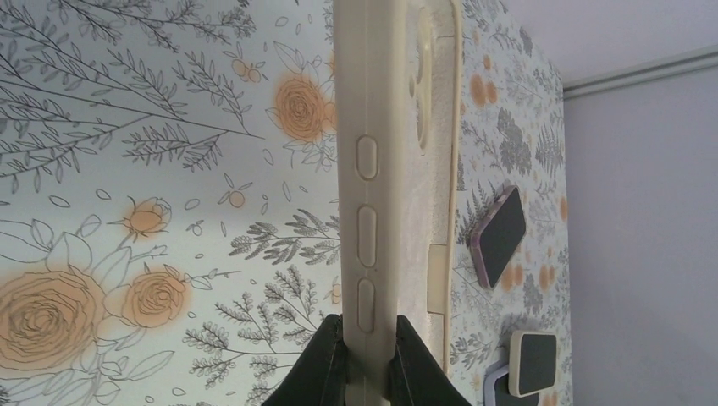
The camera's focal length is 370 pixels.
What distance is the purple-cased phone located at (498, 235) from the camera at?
approx. 0.438m
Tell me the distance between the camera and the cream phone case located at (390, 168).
approx. 0.062m
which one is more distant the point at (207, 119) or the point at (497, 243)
the point at (497, 243)
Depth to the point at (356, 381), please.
approx. 0.074m
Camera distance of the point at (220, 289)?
approx. 0.199m
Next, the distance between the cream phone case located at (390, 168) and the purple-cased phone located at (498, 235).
approx. 0.411m
